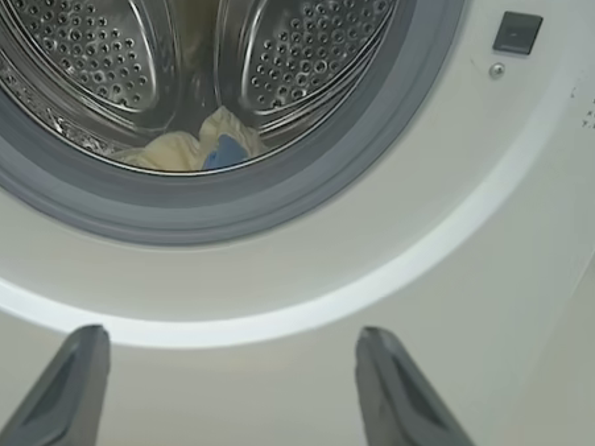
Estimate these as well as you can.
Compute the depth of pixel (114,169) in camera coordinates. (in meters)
0.441 metres

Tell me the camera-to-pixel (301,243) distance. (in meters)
0.448 metres

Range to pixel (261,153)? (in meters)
0.440 metres

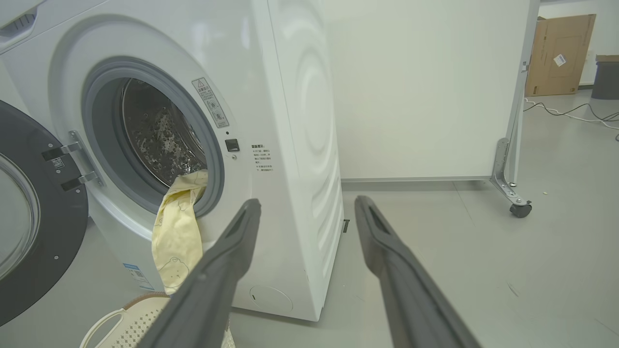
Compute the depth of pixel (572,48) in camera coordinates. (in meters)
1.548 metres

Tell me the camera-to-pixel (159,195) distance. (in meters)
0.563 metres

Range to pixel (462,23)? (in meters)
0.772 metres

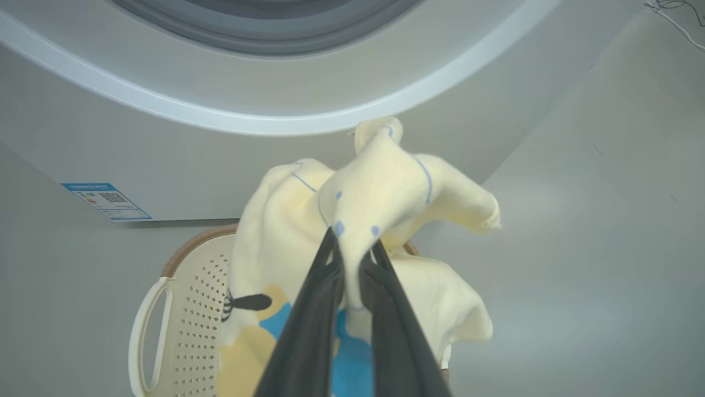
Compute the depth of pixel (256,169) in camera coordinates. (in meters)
0.336 metres

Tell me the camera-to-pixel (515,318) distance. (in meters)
0.436 metres

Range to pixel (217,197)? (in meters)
0.390 metres

